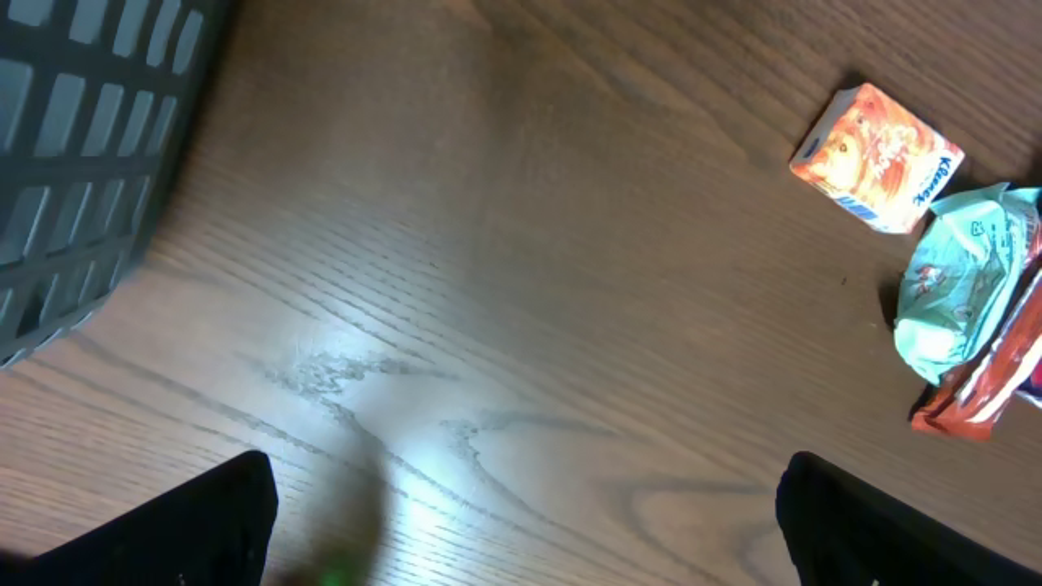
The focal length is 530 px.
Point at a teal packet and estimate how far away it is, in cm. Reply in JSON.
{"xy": [979, 244], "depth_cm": 29.3}
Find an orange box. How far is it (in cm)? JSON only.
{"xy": [876, 160], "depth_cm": 28.3}
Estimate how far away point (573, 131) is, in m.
0.29
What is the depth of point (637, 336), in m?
0.32
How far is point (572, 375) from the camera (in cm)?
32.5
